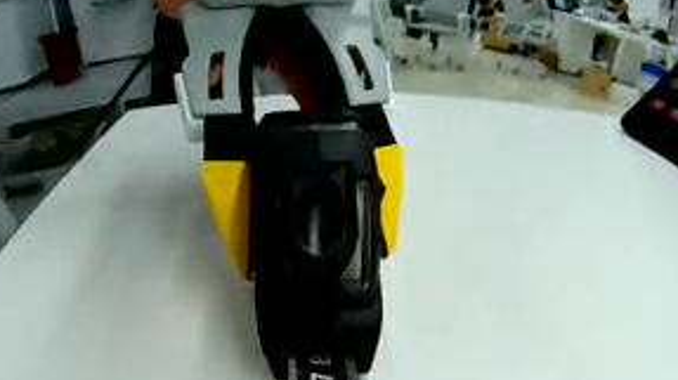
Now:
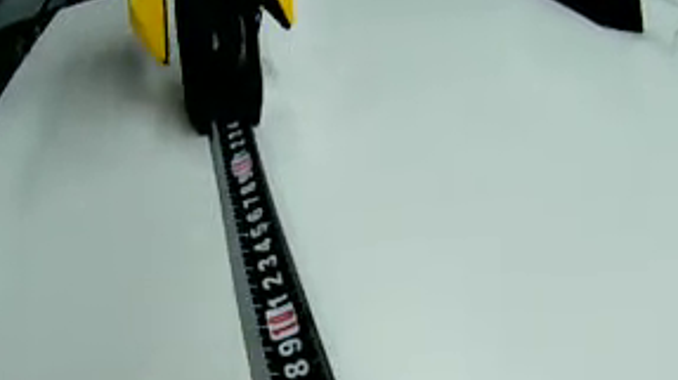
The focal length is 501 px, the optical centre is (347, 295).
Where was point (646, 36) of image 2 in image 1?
out of view
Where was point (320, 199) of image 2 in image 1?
out of view
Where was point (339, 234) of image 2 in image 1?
out of view
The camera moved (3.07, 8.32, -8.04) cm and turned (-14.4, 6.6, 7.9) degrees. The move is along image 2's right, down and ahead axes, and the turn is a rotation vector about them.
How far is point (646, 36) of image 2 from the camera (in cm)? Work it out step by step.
In image 1: out of view, so can't triangulate
Estimated depth ≈ 39.5 cm
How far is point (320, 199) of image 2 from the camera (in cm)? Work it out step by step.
In image 1: out of view, so can't triangulate
Estimated depth ≈ 22.2 cm
